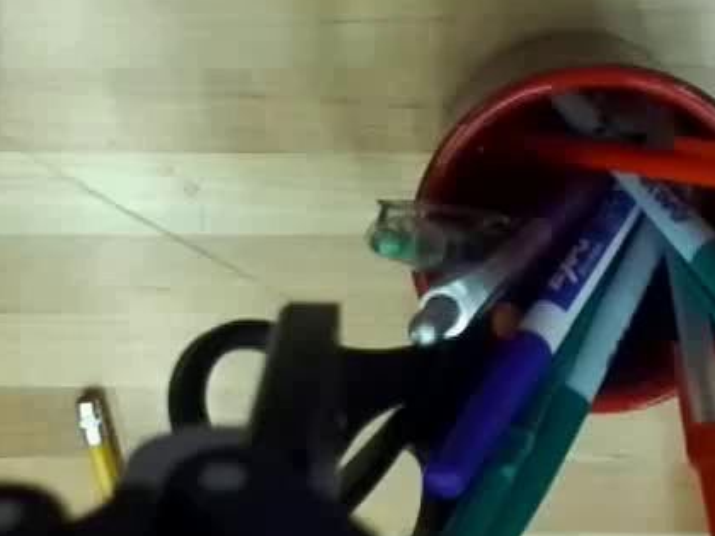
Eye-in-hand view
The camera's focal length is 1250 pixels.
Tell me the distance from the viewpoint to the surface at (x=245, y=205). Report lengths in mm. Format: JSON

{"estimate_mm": 392}

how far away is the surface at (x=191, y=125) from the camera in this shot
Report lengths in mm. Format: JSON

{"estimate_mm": 385}

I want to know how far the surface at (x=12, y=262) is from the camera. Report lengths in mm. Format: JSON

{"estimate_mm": 406}

